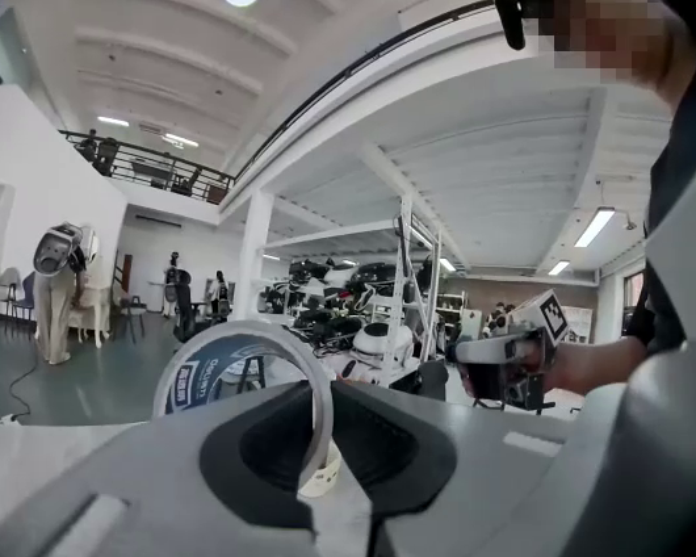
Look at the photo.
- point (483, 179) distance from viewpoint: 79.1 inches
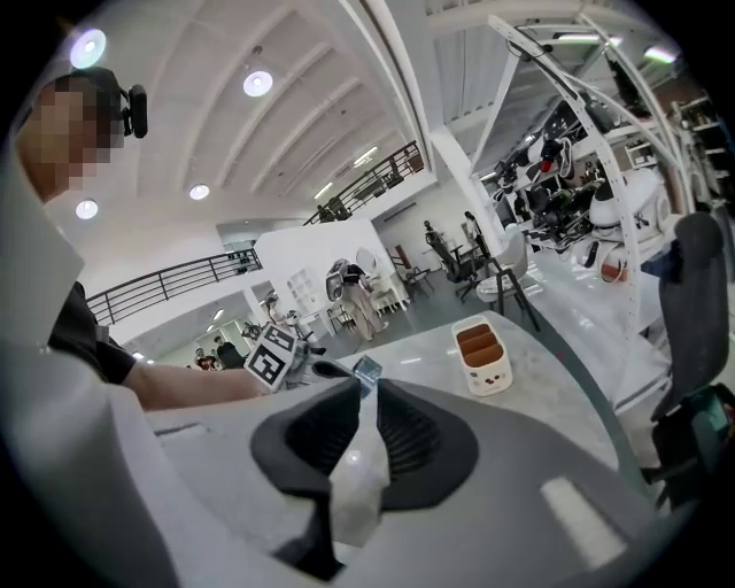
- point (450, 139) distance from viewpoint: 69.1 inches
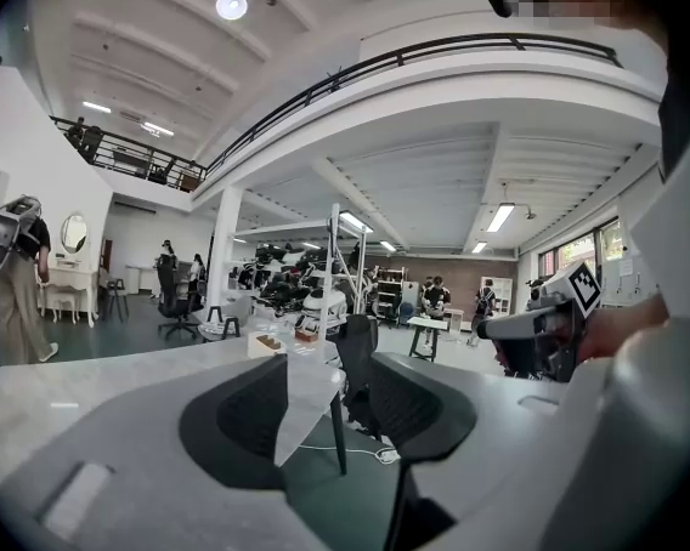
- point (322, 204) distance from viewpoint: 146.8 inches
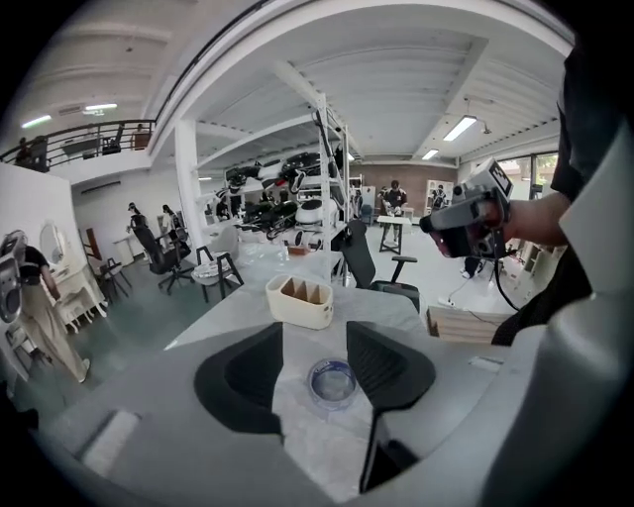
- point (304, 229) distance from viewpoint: 45.4 inches
